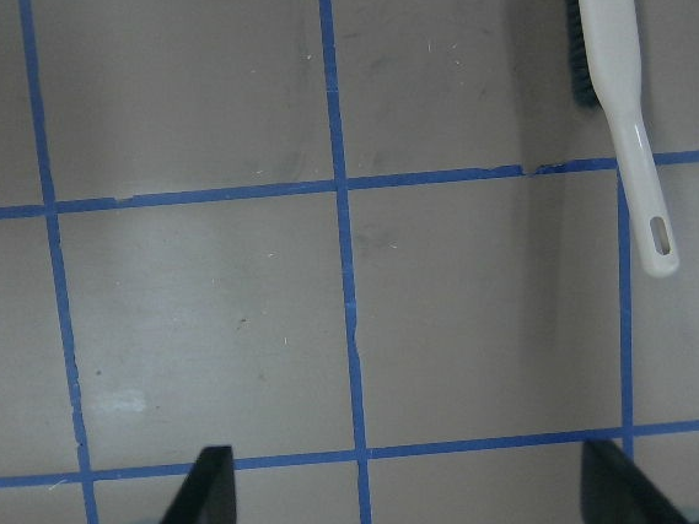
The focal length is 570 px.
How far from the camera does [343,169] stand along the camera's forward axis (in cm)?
47.6

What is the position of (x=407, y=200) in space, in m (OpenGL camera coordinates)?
(0.049, 0.052, -0.479)

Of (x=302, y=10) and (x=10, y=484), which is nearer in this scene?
(x=302, y=10)

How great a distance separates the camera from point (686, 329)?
0.49 metres

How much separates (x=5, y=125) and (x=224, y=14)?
20.2cm

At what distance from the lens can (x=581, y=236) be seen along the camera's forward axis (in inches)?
19.03

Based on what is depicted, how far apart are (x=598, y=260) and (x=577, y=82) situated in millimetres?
151

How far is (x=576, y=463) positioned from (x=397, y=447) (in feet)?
0.53

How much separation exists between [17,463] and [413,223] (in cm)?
40.7

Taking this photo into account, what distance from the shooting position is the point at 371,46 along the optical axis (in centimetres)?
46.2

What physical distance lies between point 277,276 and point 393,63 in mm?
203

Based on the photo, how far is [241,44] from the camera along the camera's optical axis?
1.517 ft

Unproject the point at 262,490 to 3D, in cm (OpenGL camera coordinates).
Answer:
(-7.8, -20.4, -51.5)

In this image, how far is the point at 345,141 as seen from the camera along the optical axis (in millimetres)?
473

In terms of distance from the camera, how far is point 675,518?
11.0cm

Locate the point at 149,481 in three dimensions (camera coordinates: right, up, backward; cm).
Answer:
(-17.8, -19.5, -51.3)

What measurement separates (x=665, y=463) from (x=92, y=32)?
0.62 meters

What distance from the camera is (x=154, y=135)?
0.47 meters

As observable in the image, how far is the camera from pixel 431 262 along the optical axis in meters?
0.49
